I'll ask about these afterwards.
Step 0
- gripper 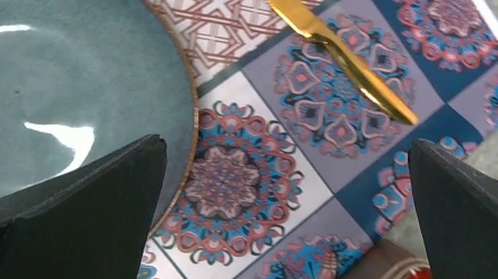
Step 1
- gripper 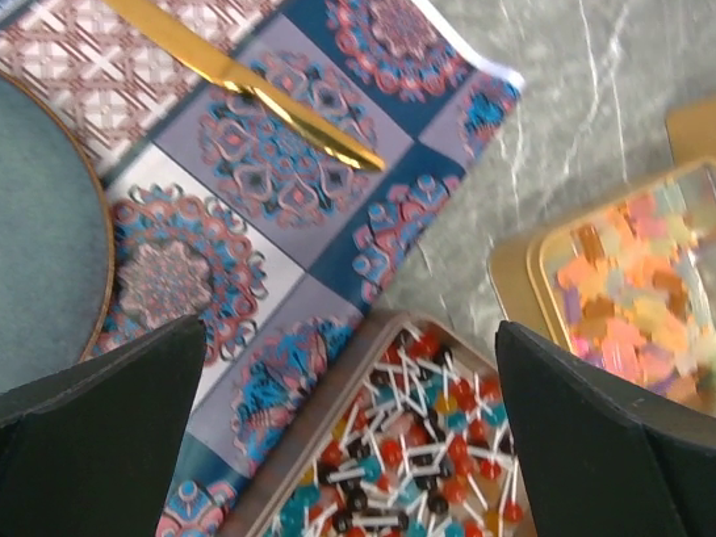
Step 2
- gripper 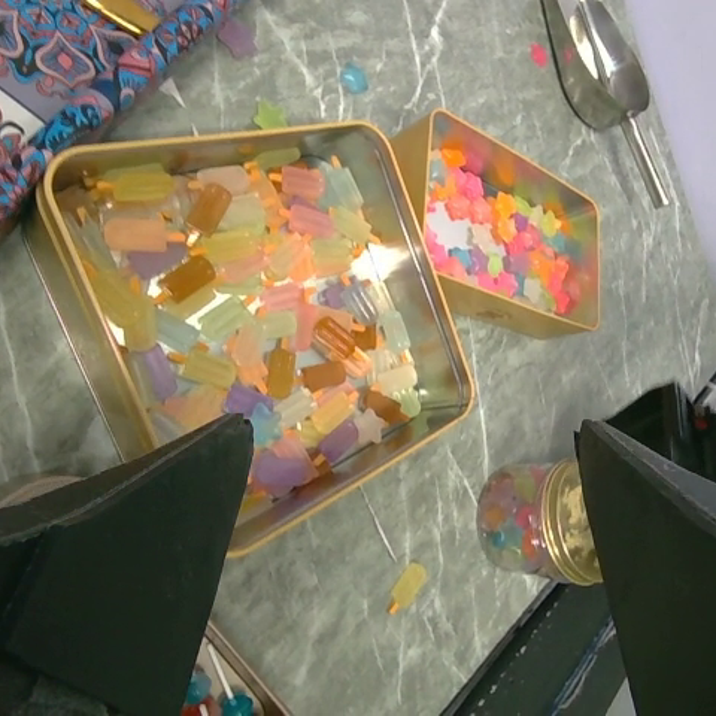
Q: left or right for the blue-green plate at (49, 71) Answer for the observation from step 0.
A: left
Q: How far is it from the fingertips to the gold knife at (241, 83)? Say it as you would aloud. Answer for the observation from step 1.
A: twenty-one centimetres
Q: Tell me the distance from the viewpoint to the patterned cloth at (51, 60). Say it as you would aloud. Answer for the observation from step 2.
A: twenty-seven centimetres
